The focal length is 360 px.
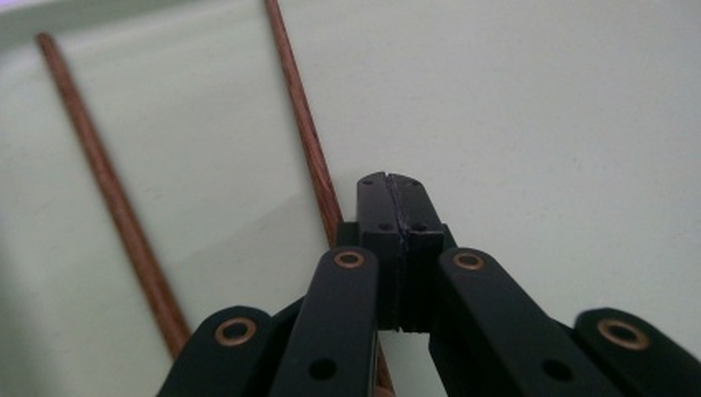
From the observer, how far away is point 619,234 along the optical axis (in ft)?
0.436

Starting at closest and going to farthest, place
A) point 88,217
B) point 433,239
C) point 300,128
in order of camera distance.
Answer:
point 433,239 < point 88,217 < point 300,128

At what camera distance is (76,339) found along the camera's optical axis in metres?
0.089

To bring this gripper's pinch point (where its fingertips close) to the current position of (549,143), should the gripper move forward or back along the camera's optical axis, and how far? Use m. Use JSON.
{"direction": "forward", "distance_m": 0.031}

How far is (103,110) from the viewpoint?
0.113m

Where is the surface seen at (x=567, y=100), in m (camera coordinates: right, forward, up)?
(0.094, 0.154, 0.043)

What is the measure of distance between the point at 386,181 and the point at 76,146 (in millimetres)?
93

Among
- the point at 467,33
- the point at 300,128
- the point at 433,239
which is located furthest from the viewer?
the point at 467,33

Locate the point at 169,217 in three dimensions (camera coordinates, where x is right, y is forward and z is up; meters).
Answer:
(-0.053, 0.104, -0.005)

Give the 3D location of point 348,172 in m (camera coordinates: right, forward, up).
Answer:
(-0.001, 0.120, 0.009)

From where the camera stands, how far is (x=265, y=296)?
0.100 m

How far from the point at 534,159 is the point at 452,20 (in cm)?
7.2

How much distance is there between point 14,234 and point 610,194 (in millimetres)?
197

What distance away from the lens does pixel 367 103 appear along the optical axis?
132 millimetres

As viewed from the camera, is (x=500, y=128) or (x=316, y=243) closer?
(x=316, y=243)

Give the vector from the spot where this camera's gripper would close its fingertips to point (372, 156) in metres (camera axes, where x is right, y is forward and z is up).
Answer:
(-0.002, 0.013, 0.017)

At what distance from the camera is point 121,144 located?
11.0cm

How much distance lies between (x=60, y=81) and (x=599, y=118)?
203mm

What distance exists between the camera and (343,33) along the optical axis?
0.470 ft

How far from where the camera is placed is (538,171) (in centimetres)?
13.6

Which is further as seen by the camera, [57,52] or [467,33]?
[467,33]

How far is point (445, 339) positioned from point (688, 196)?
0.474 ft

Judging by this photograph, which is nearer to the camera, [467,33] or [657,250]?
[657,250]

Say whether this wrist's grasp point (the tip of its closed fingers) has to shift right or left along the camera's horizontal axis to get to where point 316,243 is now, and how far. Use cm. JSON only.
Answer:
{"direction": "left", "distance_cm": 2.0}

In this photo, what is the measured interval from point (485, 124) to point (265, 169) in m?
0.086

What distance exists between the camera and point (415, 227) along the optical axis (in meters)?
0.080

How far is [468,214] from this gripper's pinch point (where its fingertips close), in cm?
3.3
